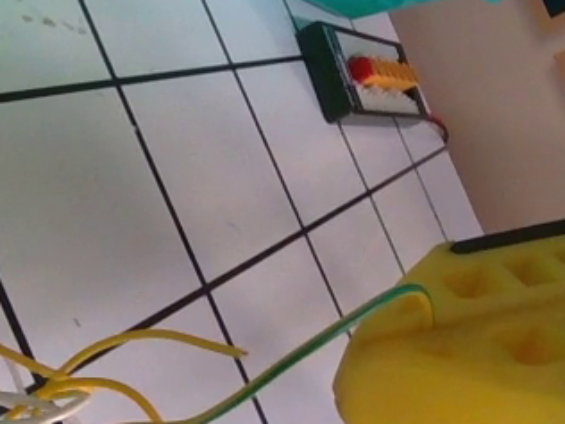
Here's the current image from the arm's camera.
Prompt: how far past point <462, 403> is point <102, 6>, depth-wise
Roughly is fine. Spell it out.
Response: twenty centimetres

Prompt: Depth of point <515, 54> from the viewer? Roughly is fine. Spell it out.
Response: sixty-seven centimetres

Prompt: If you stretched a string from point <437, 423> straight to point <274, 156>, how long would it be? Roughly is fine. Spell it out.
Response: twenty-nine centimetres

